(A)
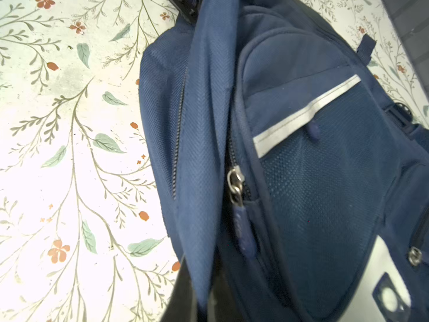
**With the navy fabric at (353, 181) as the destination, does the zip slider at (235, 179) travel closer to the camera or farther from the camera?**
farther

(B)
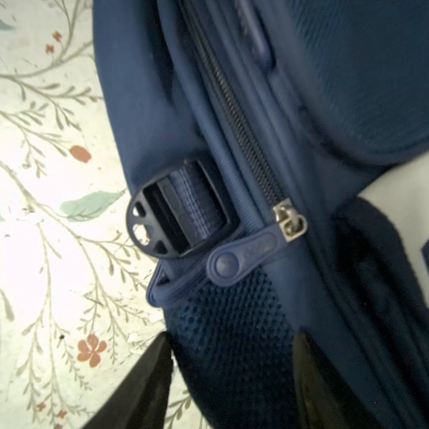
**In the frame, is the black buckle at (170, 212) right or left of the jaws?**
left

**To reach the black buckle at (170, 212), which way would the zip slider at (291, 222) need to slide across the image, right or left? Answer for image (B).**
left

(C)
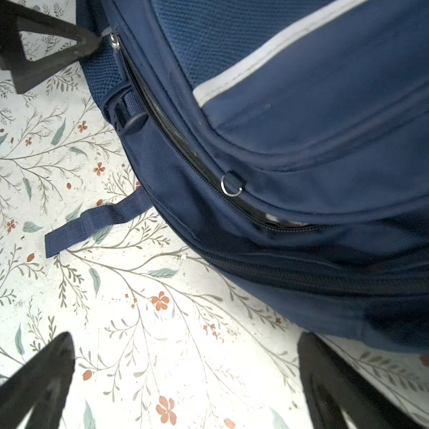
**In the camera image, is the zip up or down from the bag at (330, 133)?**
down

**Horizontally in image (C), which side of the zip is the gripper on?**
left

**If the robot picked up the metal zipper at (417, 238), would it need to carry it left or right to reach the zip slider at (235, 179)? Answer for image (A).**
left

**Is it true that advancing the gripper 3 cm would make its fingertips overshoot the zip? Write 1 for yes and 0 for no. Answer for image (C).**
0

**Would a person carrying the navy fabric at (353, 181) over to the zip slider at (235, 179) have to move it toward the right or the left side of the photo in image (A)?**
left

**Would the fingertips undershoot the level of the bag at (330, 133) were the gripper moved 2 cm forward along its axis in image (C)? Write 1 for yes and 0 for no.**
1

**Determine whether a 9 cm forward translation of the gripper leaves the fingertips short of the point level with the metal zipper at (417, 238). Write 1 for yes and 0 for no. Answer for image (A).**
0

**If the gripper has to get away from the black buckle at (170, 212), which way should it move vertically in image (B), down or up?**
down

